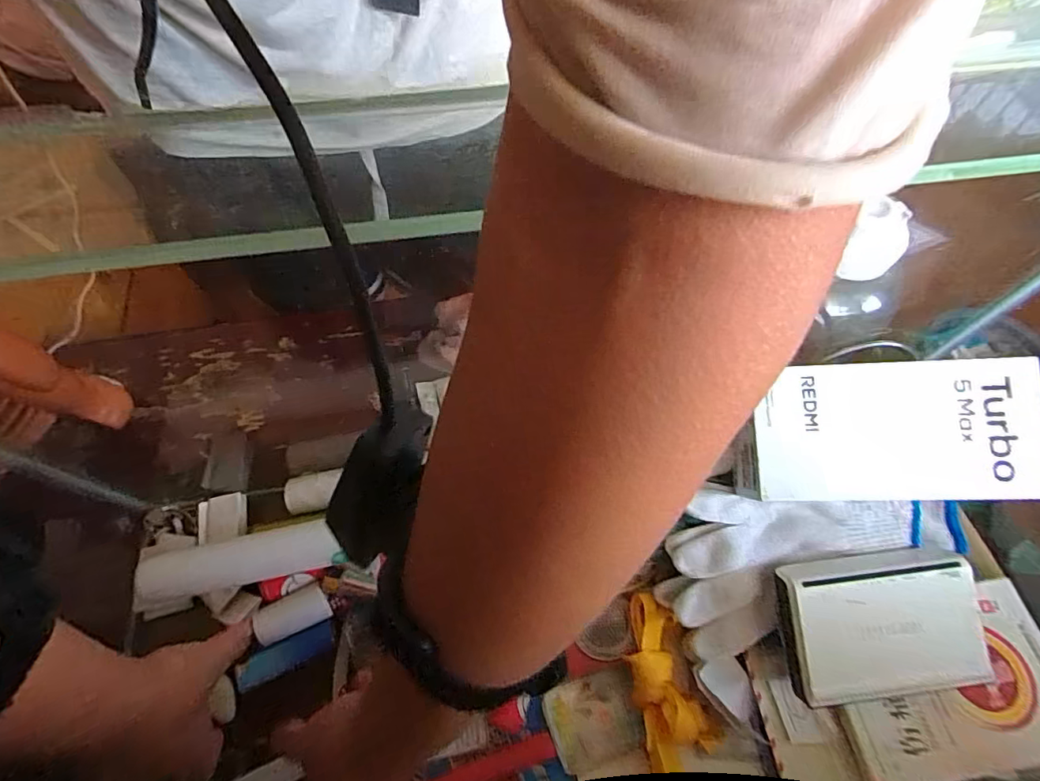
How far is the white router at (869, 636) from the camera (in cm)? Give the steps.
Endpoints: (783, 639), (979, 610)
True size ≈ 14.3 cm
Apparent size = √((979 - 783)² + (639 - 610)²) = 198 px
Focal length ≈ 500 px
Depth = focal length × true size / apparent size = 500 × 14.3 / 198 = 36.1 cm
